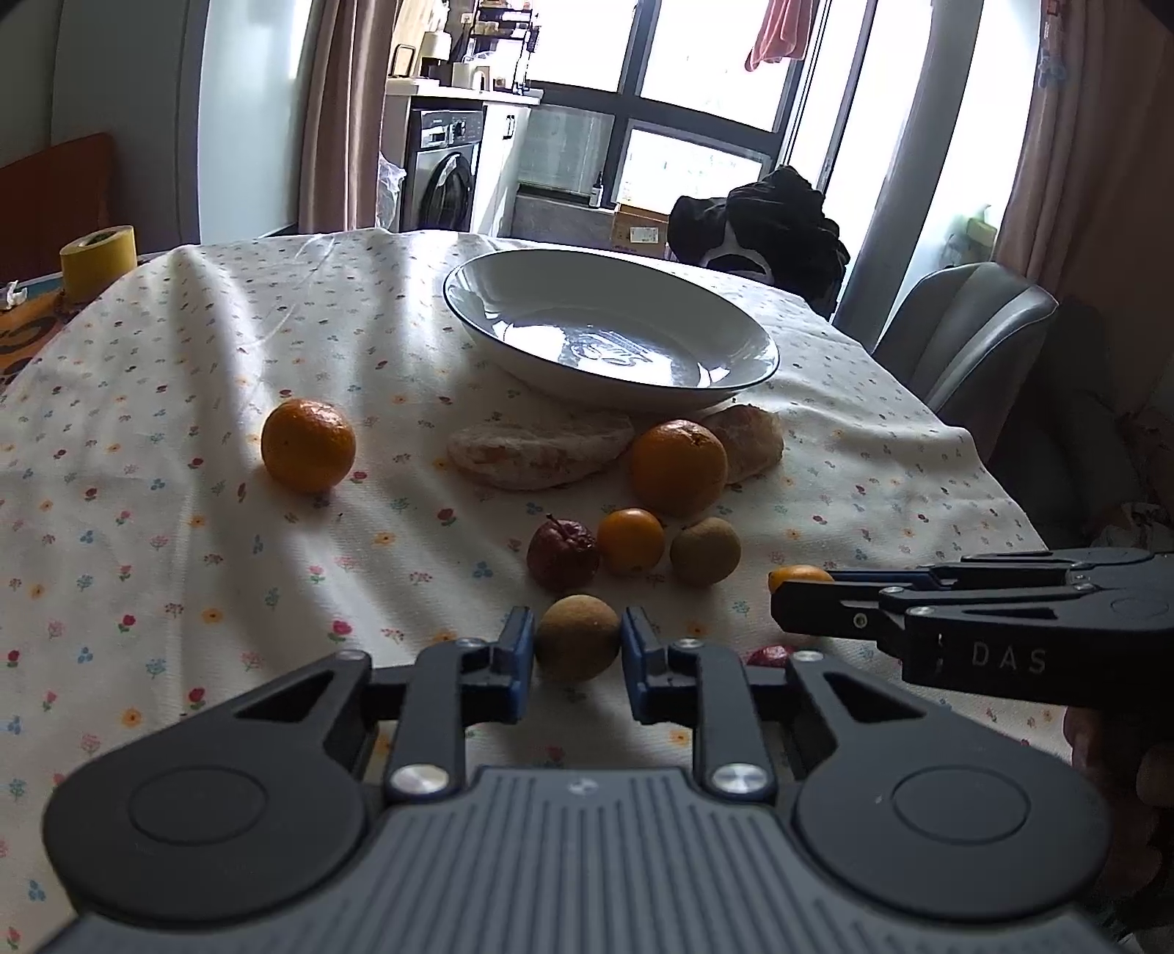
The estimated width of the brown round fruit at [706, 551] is 2.7 centimetres.
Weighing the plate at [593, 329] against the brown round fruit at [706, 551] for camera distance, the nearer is the brown round fruit.
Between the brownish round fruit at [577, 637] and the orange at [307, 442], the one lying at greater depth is the orange.
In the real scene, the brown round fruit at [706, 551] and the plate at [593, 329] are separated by 21.2 centimetres, point to point.
